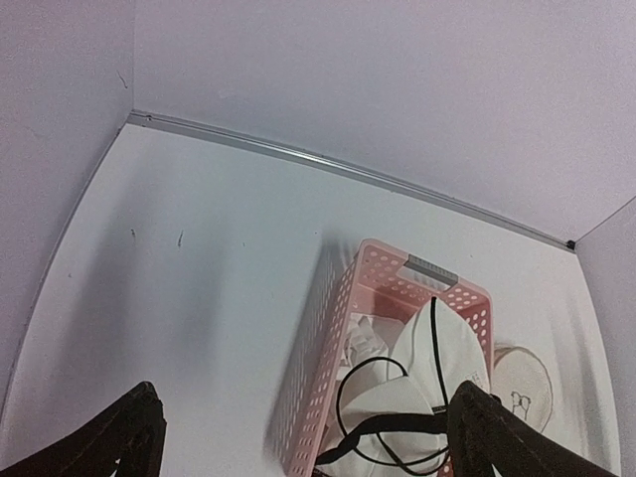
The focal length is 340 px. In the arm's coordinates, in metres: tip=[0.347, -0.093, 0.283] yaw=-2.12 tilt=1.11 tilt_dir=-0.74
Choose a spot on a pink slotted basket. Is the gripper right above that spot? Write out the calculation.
Pink slotted basket: pixel (388, 282)
Spot straight below the gripper: (216, 431)
Offset right in the image: about 0.198 m
Offset up in the image: about 0.194 m
Image right, in the arm's axes = (cos(yaw), sin(yaw)) = (cos(-2.12), sin(-2.12)) = (-0.522, -0.853)
Image up, in the arm's axes = (-sin(yaw), cos(yaw)) = (0.853, -0.522)
Move = offset right * image right + offset up * image up = 0.198 * (-0.522, -0.853) + 0.194 * (0.853, -0.522) = (0.062, -0.270) m
New position = tip + move = (0.347, -0.093) + (0.062, -0.270) = (0.409, -0.363) m
Length of the move = sqrt(0.062^2 + (-0.270)^2) = 0.277 m
Lined up (within 0.02 m)? 0.277 >= 0.02, so no
